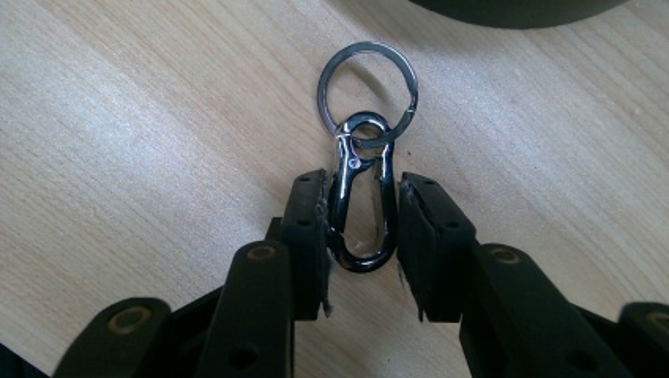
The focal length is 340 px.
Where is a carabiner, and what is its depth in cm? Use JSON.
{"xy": [354, 164], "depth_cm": 9.2}
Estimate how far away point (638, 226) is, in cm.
11.7
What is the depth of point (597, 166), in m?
0.11
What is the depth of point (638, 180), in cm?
11.5
